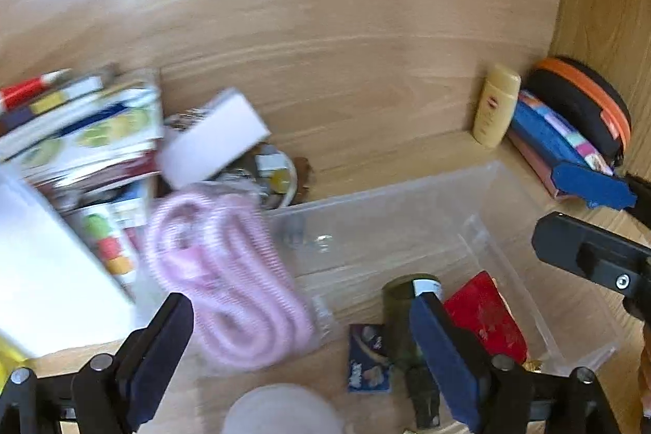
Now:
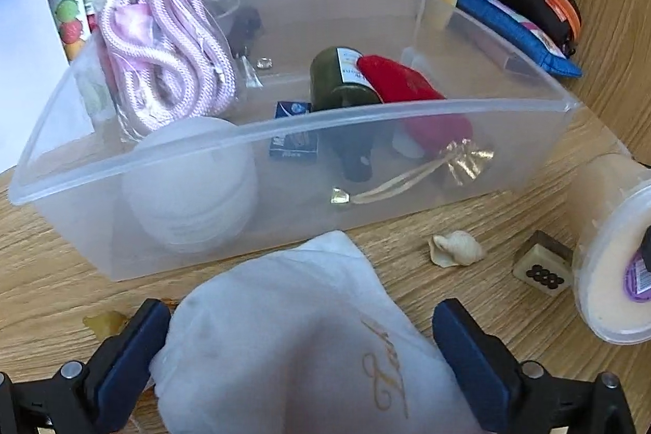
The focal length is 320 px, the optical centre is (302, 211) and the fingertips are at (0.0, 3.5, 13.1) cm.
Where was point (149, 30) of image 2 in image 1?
[211, 276]
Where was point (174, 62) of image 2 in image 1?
[245, 313]
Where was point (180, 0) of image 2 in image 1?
[241, 242]
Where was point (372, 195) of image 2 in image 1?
out of view
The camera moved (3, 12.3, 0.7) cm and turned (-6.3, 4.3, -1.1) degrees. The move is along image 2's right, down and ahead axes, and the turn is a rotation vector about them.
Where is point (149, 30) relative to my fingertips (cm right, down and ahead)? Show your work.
In image 1: (211, 276)
Lens distortion: too large to triangulate
Estimated depth ≈ 15.1 cm
Right of the camera ≈ -9.0 cm
Down from the camera ≈ -10.7 cm
Offset = (right, down, depth) - fingertips = (-9.0, -10.7, 15.1) - (0.0, 3.5, 13.1) = (-9.0, -14.2, 2.0) cm
Is that point where the fingertips would close? no
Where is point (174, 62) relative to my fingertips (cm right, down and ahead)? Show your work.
In image 1: (245, 313)
Lens distortion: too large to triangulate
Estimated depth ≈ 16.2 cm
Right of the camera ≈ -7.5 cm
Down from the camera ≈ -8.7 cm
Offset = (right, down, depth) - fingertips = (-7.5, -8.7, 16.2) - (0.0, 3.5, 13.1) = (-7.5, -12.2, 3.1) cm
Is that point where the fingertips would close? no
